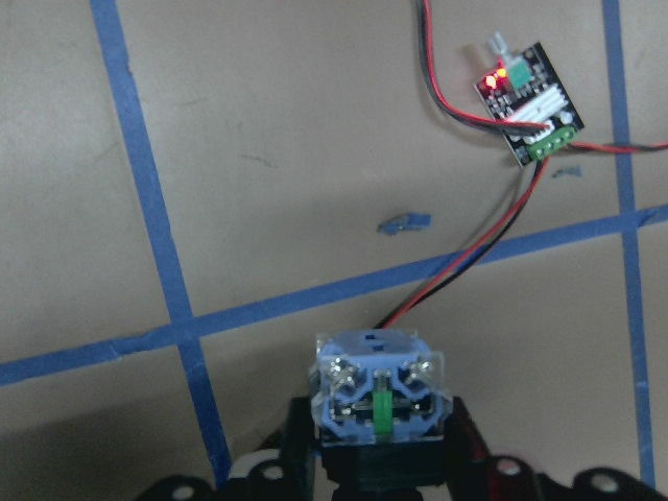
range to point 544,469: 0.279m
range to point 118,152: 0.208m
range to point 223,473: 0.239m
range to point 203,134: 0.214m
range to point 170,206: 0.216m
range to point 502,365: 0.264m
